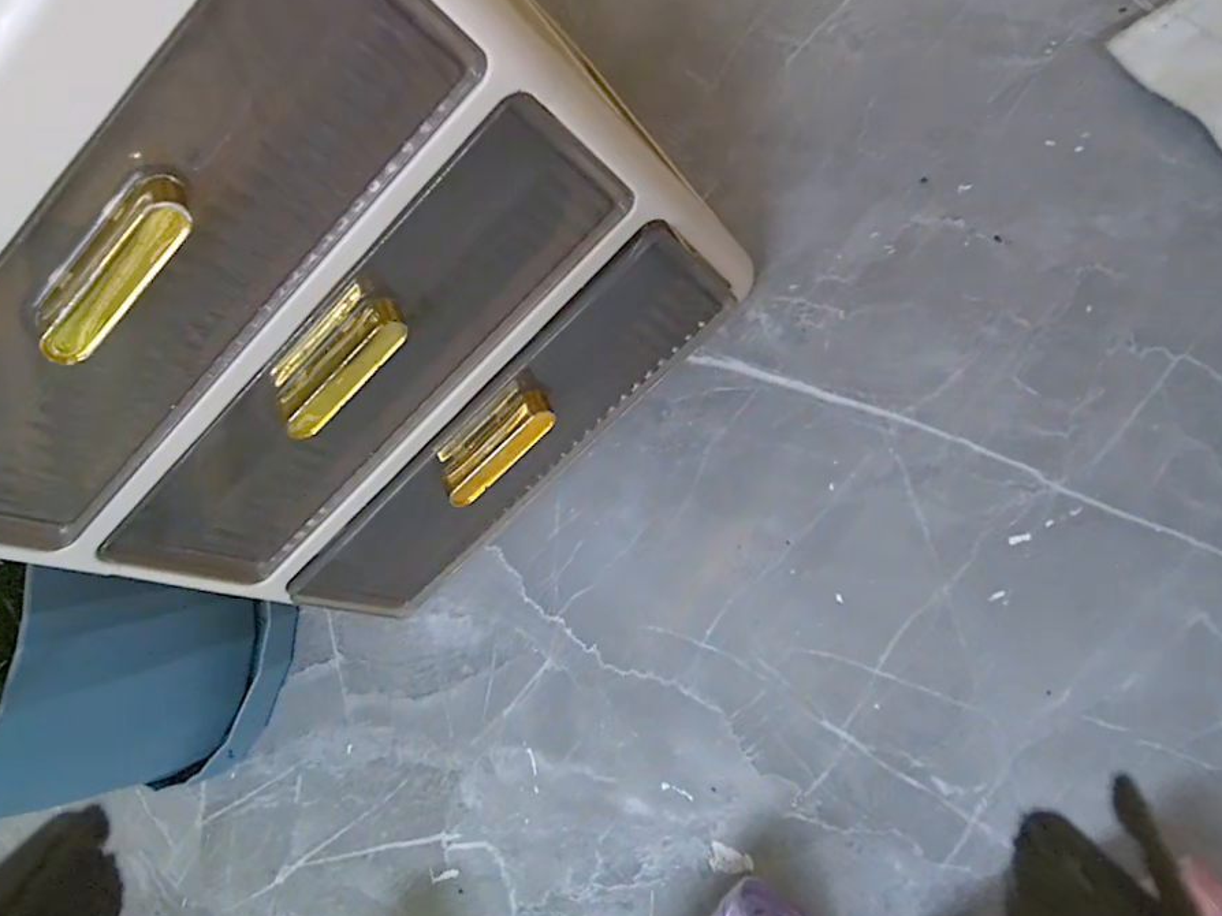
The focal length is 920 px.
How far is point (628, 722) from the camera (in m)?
0.331
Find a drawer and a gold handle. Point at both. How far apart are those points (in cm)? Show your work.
Drawer: pixel (309, 67), depth ≈ 19.3 cm
Gold handle: pixel (145, 226), depth ≈ 20.2 cm
Offset in the image plane ≈ 4.9 cm
Depth offset = 20.2 - 19.3 = 0.9 cm
Straight-line distance = √(offset in the image plane² + depth offset²) = √(4.9² + 0.9²) = 5.0 cm
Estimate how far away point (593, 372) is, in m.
0.312
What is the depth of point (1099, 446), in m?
0.275
